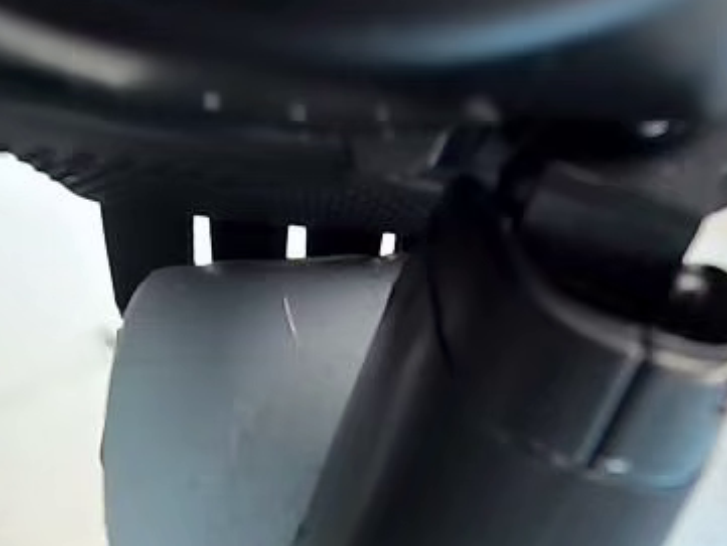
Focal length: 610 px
Find out if the point at (146, 264) is farther than 6 inches from the camera
Reply YES or NO.
=> NO
In this image, which is closer: the point at (224, 198) or the point at (440, 454)? Reply in plain English.
=> Between the point at (224, 198) and the point at (440, 454), the lens is nearest to the point at (440, 454).
What's the z-distance of the point at (123, 55) from the camera? Reply in plain English.
=> The range from the camera to the point at (123, 55) is 2.1 inches.
How far away from the viewer does the point at (677, 410) sit? Reply in plain English.
=> The camera sees the point at (677, 410) at a depth of 2.1 inches.
Checking: how far is the point at (641, 436) from my camera right now? Reply in plain English.
=> From the lens, the point at (641, 436) is about 2.1 inches away.
Depth estimate for the point at (613, 456), please. Reply in plain English.
=> The range from the camera to the point at (613, 456) is 2.1 inches.
If you measured straight from the point at (123, 55) to the point at (641, 436) with a ruler, what would you get? Reply in plain English.
=> The 3D distance between the point at (123, 55) and the point at (641, 436) comes to 2.2 inches.
